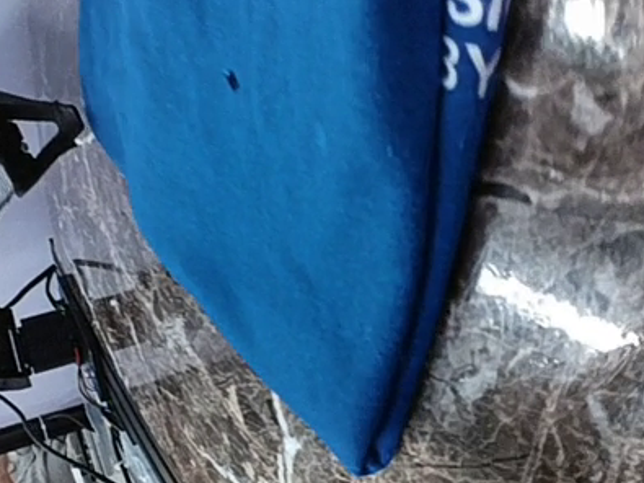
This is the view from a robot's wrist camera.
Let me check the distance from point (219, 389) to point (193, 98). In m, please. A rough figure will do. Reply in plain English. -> About 0.11 m.
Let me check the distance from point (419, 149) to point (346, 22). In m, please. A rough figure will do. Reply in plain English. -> About 0.02 m.
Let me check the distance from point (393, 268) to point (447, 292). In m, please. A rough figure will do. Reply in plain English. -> About 0.01 m.
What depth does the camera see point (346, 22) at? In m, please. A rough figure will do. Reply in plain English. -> Maybe 0.08 m.
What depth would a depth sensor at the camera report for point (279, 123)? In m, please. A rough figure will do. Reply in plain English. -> Maybe 0.11 m.
